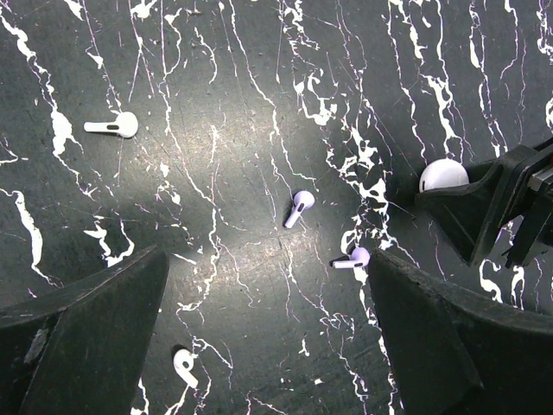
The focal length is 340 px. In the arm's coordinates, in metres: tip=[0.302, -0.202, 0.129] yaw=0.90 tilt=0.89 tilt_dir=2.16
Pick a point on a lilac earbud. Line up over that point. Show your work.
Lilac earbud: pixel (304, 199)
Spot straight below the gripper: (214, 229)
Error right in the image ≈ 0.068 m
Error up in the image ≈ 0.023 m
Image right, in the arm's axes = (cos(yaw), sin(yaw)) = (cos(0.90), sin(0.90)) = (0.622, 0.783)
Image up, in the arm's axes = (-sin(yaw), cos(yaw)) = (-0.783, 0.622)
Move = error right × image right + error up × image up = 0.068 × (0.622, 0.783) + 0.023 × (-0.783, 0.622) = (0.024, 0.068) m
Target = tip + move = (0.302, -0.202) + (0.024, 0.068) = (0.326, -0.134) m
Length of the move = √(0.024² + 0.068²) = 0.072 m
Already lined up (within 0.02 m)? 0.072 ≥ 0.02, so no
